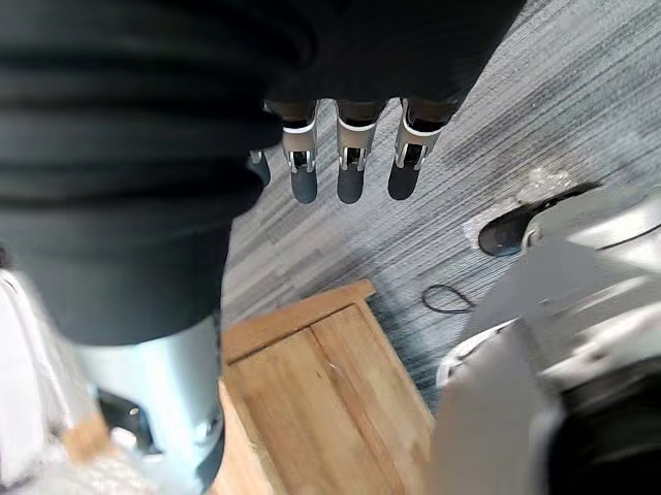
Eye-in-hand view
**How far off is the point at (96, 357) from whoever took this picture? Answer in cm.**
6.5

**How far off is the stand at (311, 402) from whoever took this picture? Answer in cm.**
39.5

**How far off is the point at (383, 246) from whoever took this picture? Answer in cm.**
67.6

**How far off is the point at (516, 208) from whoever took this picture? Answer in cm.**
55.4

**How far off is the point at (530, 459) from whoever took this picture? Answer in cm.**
11.2

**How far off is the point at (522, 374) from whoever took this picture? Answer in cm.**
14.1

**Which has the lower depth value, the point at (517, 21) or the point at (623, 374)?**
point at (623, 374)

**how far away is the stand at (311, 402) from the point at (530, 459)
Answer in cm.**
31.6

